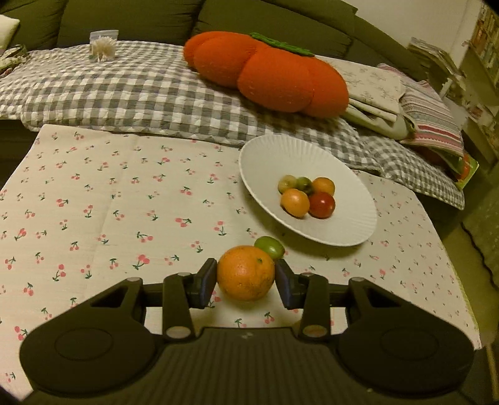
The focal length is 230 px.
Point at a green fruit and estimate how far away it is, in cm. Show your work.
Position in the image: (267, 244)
Opposite edges: (258, 238), (283, 255)
Span in the image = sqrt((283 - 258)**2 + (255 - 238)**2) = 30 px
Actual span ~ 3.0 cm
Distance from the camera = focal length * actual span / span in the image = 230 * 3.0 / 30 = 23.0 cm
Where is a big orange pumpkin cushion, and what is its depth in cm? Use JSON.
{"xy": [278, 79], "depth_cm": 31.9}
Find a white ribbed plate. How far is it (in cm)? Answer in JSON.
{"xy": [267, 158], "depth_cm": 32.9}
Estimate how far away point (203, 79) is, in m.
0.37
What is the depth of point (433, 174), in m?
0.55
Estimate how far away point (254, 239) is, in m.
0.26
